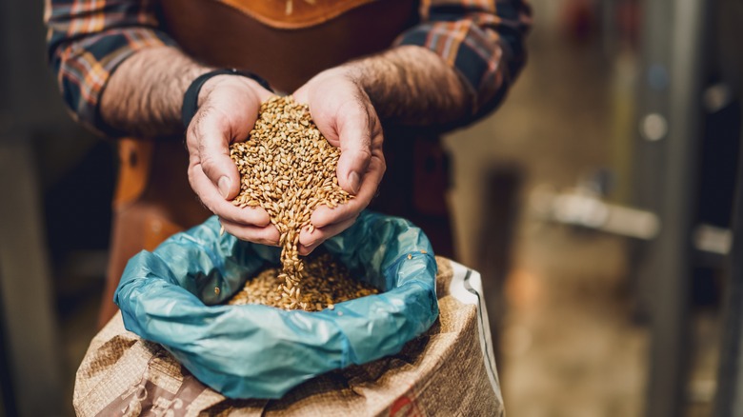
point-to-point distance the black wristband at (200, 82)–the shirt cuff at (98, 69):
0.19m
larger_object the black wristband or the blue plastic liner:
The blue plastic liner
grip width for the shirt cuff at (98, 69):
0.12m
